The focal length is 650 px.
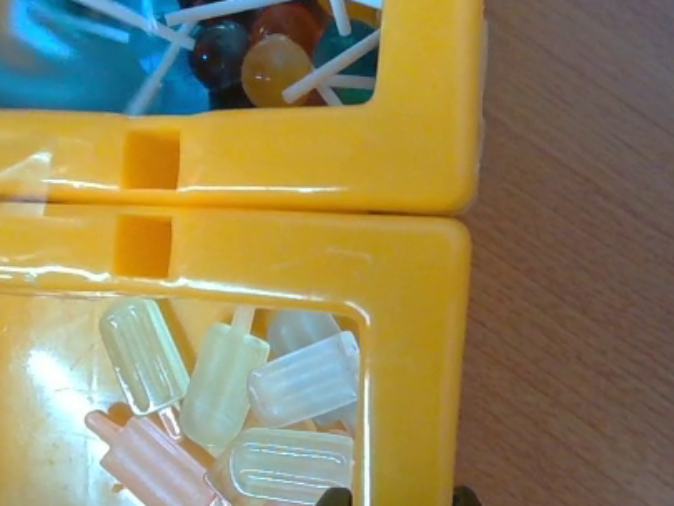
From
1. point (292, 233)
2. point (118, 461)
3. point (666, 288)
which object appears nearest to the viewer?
point (292, 233)

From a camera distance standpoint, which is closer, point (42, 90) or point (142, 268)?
point (142, 268)

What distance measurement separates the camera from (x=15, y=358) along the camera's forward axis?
0.157 meters

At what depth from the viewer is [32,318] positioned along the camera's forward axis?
0.508ft

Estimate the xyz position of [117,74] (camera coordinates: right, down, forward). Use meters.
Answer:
(-0.044, -0.036, 0.139)

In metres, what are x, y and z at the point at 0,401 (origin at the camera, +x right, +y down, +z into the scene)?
(-0.079, 0.035, 0.158)

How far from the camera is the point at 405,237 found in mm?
73

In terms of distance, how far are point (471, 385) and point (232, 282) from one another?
0.077m

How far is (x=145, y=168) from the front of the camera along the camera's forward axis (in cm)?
8.1

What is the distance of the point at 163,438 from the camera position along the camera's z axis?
145 millimetres

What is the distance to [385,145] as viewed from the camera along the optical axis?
0.074 metres

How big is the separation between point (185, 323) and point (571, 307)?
0.270ft

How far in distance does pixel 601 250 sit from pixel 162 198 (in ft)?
0.299

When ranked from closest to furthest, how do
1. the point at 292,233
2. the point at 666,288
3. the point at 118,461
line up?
the point at 292,233 → the point at 666,288 → the point at 118,461

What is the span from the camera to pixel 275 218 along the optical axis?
0.252 feet

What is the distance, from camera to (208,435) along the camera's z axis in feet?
0.465

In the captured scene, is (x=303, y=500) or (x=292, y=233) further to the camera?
(x=303, y=500)

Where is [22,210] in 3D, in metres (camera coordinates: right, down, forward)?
(-0.038, -0.005, 0.082)

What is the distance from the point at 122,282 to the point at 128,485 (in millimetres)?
87

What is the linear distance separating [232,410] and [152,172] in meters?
0.073

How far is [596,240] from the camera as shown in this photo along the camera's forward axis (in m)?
0.131

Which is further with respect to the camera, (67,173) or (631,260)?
(631,260)

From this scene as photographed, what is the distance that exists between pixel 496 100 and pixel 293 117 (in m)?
0.076
